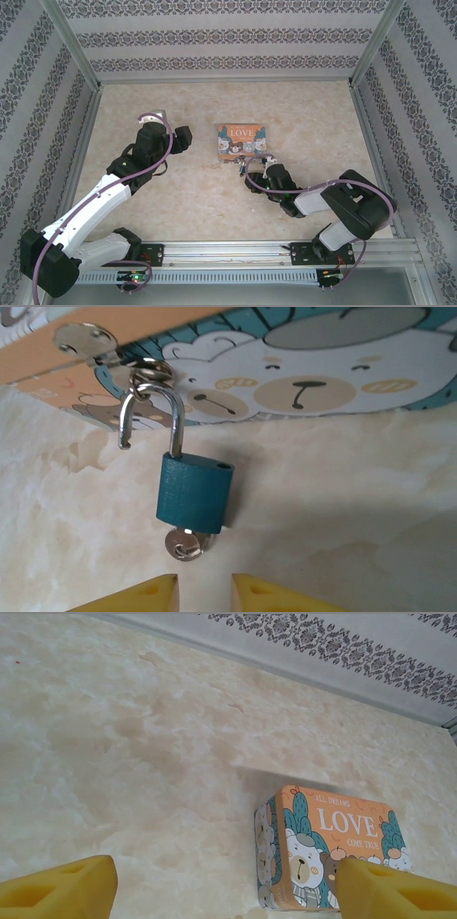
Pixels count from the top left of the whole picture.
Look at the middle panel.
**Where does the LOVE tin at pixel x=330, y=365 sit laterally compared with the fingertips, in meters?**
0.030 m to the right.

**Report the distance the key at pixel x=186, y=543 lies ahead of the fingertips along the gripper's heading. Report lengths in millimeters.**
24 mm.

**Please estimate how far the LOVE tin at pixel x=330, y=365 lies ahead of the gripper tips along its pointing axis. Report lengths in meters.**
0.010 m.

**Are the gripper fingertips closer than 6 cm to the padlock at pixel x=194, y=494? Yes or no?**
Yes.

